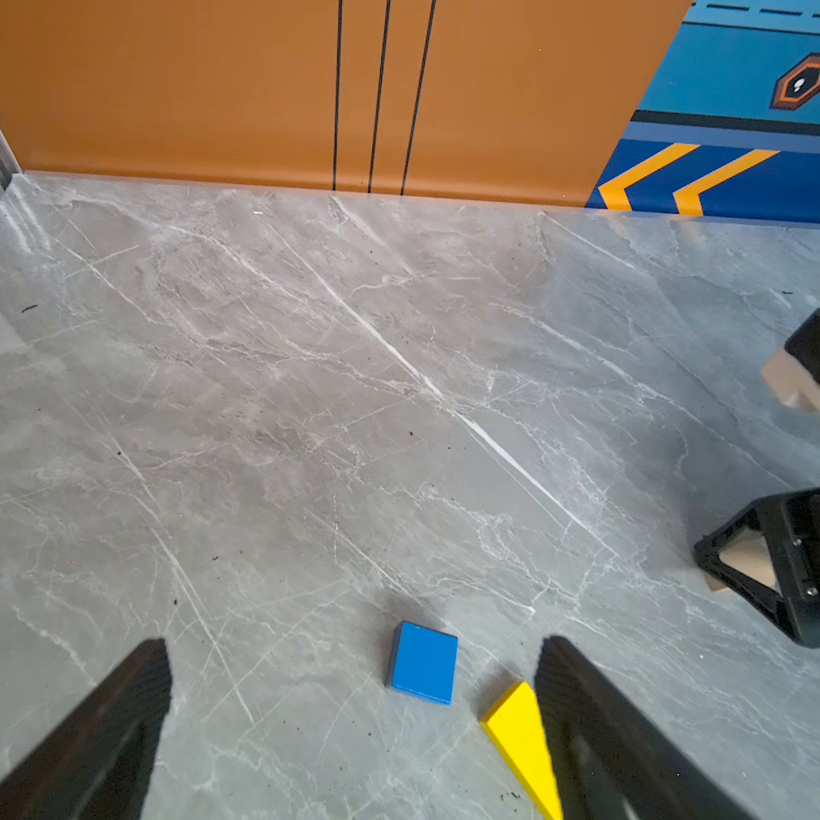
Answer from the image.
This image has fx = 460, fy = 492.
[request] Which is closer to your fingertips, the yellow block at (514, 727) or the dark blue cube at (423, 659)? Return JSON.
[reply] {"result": "dark blue cube"}
